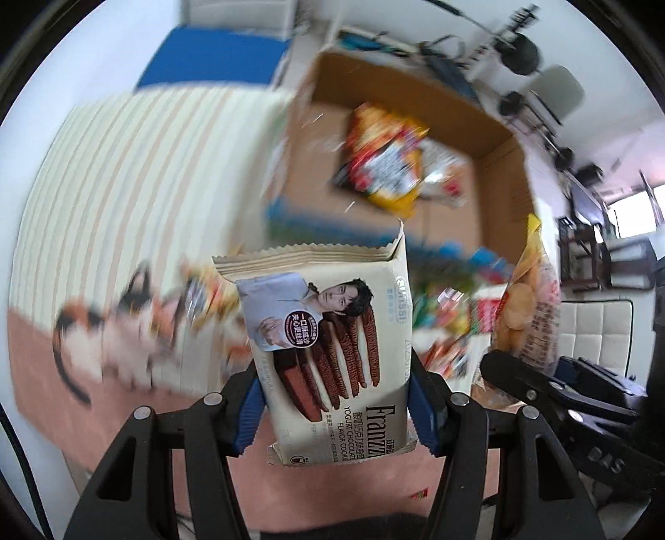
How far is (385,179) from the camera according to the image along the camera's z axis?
0.30 m

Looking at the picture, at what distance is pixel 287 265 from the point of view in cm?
8.8

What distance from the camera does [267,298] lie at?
85 mm

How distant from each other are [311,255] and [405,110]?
1.142 ft

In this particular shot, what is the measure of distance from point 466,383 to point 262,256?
13.99 inches

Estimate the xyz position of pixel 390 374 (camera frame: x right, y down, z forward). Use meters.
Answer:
(0.020, 0.036, 0.090)

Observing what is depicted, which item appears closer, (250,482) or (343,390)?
(343,390)

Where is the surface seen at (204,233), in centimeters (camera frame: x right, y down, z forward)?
(-15.6, -5.3, 26.5)

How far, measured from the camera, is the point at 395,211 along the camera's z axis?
12.15 inches

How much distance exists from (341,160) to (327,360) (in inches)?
11.19

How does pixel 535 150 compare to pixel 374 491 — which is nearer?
pixel 374 491

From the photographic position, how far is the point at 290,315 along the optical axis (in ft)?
0.28

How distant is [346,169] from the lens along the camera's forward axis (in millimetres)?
297

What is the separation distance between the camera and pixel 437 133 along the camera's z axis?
1.113ft

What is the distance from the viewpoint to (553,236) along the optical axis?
336 millimetres

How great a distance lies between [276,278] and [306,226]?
5.23 inches

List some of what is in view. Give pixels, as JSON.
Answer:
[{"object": "striped counter cover", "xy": [125, 174]}]

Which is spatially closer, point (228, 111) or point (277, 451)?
point (277, 451)
